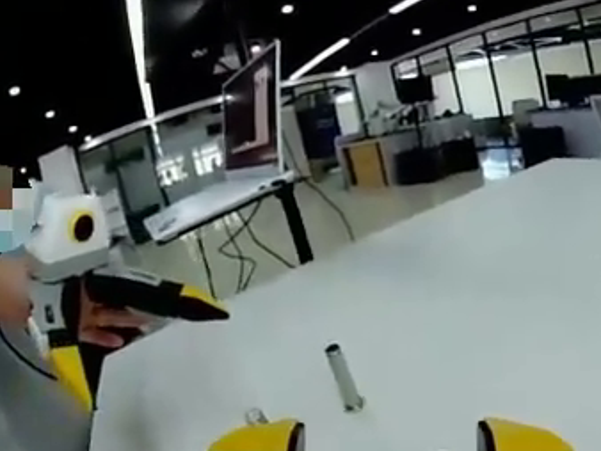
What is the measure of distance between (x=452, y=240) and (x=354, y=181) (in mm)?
5121

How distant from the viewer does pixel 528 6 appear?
13.972 feet

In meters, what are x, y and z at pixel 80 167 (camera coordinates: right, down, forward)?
(-3.434, -0.947, 5.087)

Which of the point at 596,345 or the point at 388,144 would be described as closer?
the point at 596,345

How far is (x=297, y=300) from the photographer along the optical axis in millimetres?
507

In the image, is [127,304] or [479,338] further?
[479,338]

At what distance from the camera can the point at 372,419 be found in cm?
24.4

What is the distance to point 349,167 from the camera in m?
5.489

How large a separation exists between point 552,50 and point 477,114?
163.4 centimetres

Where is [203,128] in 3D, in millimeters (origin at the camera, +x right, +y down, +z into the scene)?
(-1502, -1467, 5489)

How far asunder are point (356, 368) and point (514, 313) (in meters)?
0.159

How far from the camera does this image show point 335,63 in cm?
553.3

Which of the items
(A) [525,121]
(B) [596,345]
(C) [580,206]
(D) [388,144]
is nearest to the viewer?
(B) [596,345]

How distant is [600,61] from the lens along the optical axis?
378.7cm

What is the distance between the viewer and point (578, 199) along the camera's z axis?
542 millimetres

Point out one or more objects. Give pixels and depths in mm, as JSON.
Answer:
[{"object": "bare pin", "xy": [342, 377], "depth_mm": 255}]

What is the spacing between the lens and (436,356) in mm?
292

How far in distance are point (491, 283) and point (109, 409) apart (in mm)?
471
